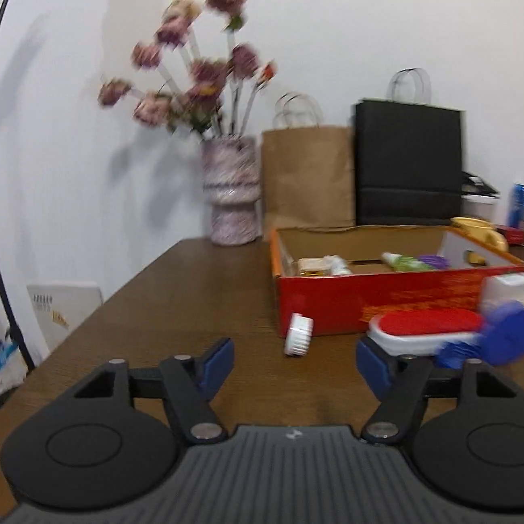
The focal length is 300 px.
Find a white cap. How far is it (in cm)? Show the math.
Pixel: (298, 334)
Opposite edges: (294, 355), (303, 316)
Size in pixels = √((303 - 294)² + (355 - 316)²) = 40 px
Actual size ≈ 3.8 cm
Distance = focal length × actual size / size in pixels = 300 × 3.8 / 40 = 28.5 cm
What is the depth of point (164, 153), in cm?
69.3
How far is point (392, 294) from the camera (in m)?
0.301
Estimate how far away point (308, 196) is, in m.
0.655
